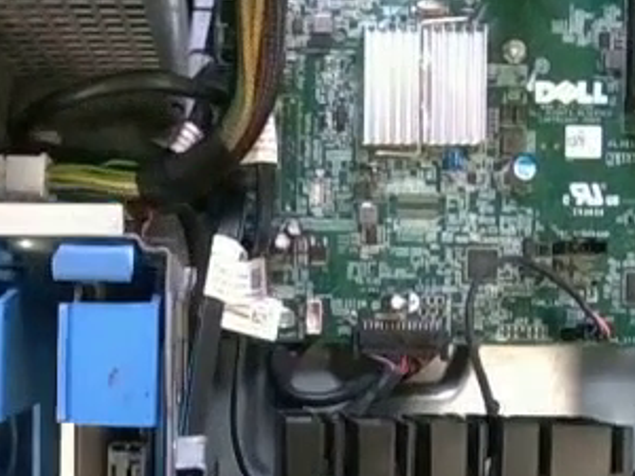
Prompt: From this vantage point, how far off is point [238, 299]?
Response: Its depth is about 25.2 cm.

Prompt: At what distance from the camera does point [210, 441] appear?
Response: Depth: 30.5 cm.

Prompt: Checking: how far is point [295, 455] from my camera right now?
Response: 23.9 cm, roughly.

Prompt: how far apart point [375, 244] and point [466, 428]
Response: That's roughly 9.5 cm.

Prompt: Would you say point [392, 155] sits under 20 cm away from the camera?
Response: No

